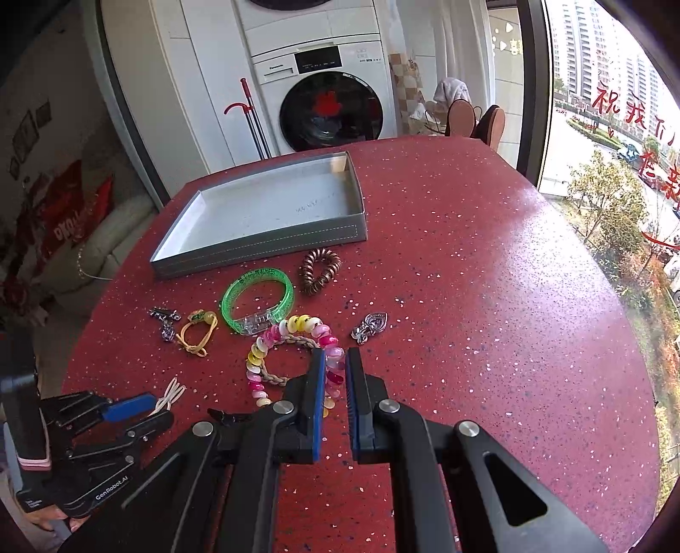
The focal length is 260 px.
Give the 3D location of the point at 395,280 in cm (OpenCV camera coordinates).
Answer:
(6.0, -0.9, 24.4)

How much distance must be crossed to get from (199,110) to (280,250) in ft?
3.61

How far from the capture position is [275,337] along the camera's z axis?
14.5cm

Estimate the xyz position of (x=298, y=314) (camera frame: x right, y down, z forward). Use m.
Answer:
(-0.032, 0.022, 0.240)

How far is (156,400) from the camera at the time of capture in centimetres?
19.9

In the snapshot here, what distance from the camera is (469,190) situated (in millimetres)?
328

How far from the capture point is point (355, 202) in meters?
0.34

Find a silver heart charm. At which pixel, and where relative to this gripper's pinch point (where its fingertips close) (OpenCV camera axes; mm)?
(370, 326), offset (30, -7, 82)

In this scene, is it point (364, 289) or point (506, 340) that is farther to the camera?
point (364, 289)

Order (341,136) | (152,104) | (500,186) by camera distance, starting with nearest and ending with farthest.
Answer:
(500,186) < (152,104) < (341,136)

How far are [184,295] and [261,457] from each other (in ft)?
0.96

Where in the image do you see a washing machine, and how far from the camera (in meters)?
(327, 98), 0.984 meters

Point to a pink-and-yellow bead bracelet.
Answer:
[293, 328]

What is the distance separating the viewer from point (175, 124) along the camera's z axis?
0.78 meters

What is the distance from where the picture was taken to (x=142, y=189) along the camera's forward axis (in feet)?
3.43

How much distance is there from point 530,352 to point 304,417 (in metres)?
0.20

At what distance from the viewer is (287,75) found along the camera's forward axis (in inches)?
34.89

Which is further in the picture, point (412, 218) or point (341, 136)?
point (341, 136)

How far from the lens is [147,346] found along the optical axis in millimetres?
247

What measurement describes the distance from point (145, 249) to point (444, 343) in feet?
1.72
